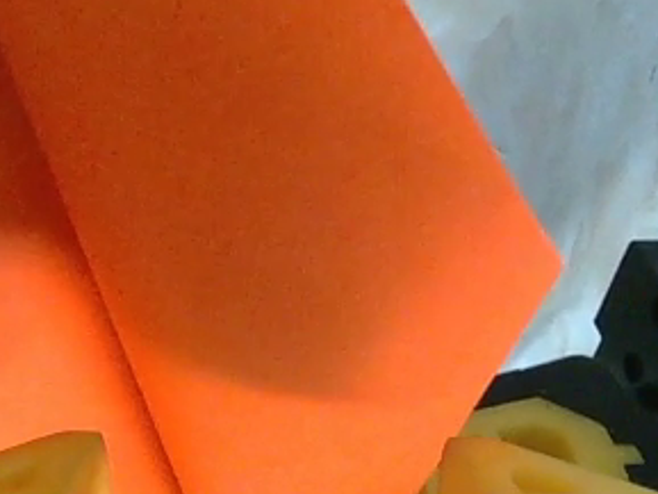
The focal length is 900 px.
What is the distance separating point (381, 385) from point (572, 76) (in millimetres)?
151

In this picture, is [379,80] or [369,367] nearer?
[379,80]

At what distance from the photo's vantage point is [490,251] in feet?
0.30

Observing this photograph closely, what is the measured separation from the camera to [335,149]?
85 mm

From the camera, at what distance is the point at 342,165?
0.282 feet

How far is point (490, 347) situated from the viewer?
0.10m

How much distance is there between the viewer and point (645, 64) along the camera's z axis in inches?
11.00

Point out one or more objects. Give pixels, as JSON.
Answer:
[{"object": "paper plane", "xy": [192, 55]}]

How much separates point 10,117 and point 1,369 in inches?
1.19

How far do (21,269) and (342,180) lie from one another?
0.138 ft

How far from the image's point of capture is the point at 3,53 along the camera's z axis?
0.09 meters

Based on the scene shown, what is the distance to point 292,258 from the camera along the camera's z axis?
94mm

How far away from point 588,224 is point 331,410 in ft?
0.59

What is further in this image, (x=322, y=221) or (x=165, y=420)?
(x=165, y=420)

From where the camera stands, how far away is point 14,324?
0.10 metres

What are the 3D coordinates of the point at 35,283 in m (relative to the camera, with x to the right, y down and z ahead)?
(-0.035, 0.004, 0.106)

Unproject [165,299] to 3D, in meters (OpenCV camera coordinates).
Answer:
(-0.019, 0.006, 0.101)
